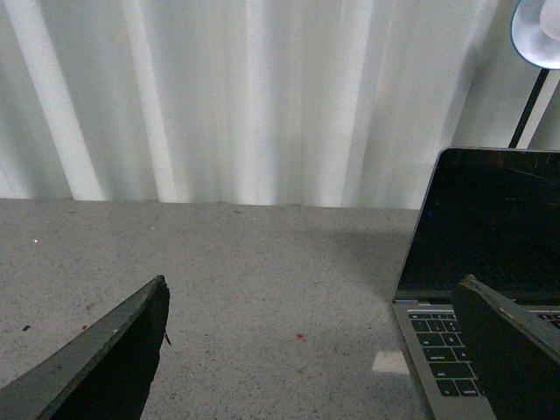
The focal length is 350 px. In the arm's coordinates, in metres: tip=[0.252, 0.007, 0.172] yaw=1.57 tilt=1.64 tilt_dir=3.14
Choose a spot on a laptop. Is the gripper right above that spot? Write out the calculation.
Laptop: at (476, 227)
Going straight down, the gripper lands: below the picture
Error right in the picture ≈ 0.201 m
Error up in the picture ≈ 0.238 m
Picture right, in the arm's axes = (cos(yaw), sin(yaw)) = (cos(1.57), sin(1.57)) = (0.001, 1.000)
Picture up, in the arm's axes = (-sin(yaw), cos(yaw)) = (-1.000, 0.001)
Move = error right * picture right + error up * picture up = 0.201 * (0.001, 1.000) + 0.238 * (-1.000, 0.001) = (-0.238, 0.201) m
New position = tip + move = (0.252, 0.007) + (-0.238, 0.201) = (0.014, 0.208) m
Length of the move = sqrt((-0.238)^2 + 0.201^2) = 0.312 m
Lined up (within 0.02 m)? 0.312 >= 0.02, so no
